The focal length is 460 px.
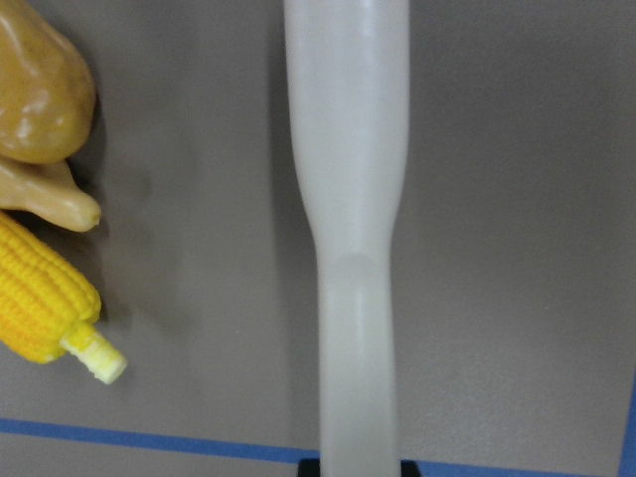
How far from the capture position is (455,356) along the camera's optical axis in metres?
0.252

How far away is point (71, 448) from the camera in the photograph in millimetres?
292

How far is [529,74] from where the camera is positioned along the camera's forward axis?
8.71 inches

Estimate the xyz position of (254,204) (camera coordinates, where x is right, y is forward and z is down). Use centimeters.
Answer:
(-3.5, 24.9, -1.8)

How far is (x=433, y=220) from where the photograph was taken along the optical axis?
0.240m

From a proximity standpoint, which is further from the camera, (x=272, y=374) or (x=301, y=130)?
(x=272, y=374)

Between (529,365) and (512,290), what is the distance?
1.70 inches

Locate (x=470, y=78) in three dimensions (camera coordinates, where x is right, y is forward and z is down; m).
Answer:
(0.074, 0.225, -0.078)

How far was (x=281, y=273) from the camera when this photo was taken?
25.4 centimetres

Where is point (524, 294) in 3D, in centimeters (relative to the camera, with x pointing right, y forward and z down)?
(10.8, 24.1, 3.0)

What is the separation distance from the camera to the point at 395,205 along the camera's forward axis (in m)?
0.139

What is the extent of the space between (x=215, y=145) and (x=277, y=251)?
0.066 m

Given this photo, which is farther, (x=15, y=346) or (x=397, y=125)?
(x=15, y=346)

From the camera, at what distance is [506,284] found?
24.2cm

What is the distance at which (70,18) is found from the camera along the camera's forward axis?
0.789ft

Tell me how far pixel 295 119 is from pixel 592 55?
16.4 cm

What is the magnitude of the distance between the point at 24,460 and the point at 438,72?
34.7 centimetres

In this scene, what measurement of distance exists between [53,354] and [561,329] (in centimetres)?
26.6

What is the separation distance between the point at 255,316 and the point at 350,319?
0.138 meters

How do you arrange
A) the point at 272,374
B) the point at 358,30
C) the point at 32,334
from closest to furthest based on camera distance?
the point at 358,30
the point at 32,334
the point at 272,374

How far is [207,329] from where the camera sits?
0.266 m

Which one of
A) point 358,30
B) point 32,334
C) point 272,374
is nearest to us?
point 358,30

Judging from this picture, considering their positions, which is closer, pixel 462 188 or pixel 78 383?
pixel 462 188
